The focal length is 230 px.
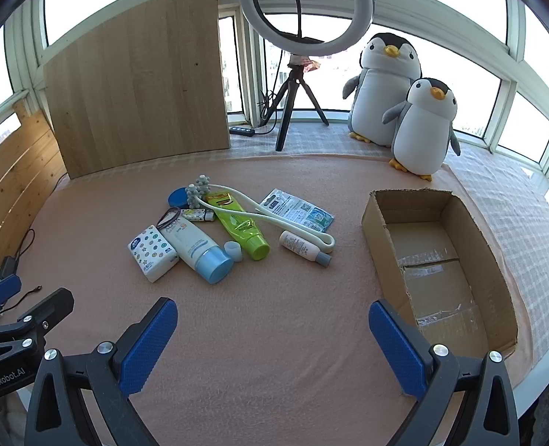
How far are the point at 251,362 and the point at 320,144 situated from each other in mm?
454

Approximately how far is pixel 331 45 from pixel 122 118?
0.490m

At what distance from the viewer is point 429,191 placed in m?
0.284

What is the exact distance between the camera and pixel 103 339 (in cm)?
21.4

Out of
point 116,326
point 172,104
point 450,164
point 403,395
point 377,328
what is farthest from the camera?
point 450,164

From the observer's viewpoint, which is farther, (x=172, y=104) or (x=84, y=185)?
(x=84, y=185)

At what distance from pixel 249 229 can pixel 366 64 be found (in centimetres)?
45.7

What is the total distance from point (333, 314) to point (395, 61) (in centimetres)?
50.6

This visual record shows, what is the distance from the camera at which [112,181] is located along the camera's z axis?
1.502 ft

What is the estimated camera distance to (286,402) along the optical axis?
178 mm

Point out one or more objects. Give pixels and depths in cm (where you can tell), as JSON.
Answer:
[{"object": "dark hair tie", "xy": [169, 216]}, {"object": "small loose pale blue cap", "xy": [233, 250], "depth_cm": 27.9}, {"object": "brown corrugated cardboard box", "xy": [385, 214]}, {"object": "round blue tin", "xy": [177, 198], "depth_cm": 37.1}, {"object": "grey cap", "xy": [324, 260], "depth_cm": 27.9}, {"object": "pink cloth-covered tabletop", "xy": [271, 329], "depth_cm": 23.5}]

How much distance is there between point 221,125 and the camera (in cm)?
46.1

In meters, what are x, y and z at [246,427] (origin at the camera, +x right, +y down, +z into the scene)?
(-0.028, 0.205, 0.159)

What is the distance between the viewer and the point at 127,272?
288 millimetres

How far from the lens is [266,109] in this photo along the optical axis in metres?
0.512

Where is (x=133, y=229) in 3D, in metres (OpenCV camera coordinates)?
(-0.247, 0.009, 0.345)

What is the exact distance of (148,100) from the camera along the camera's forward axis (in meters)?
0.409

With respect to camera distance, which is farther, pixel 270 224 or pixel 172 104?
pixel 172 104
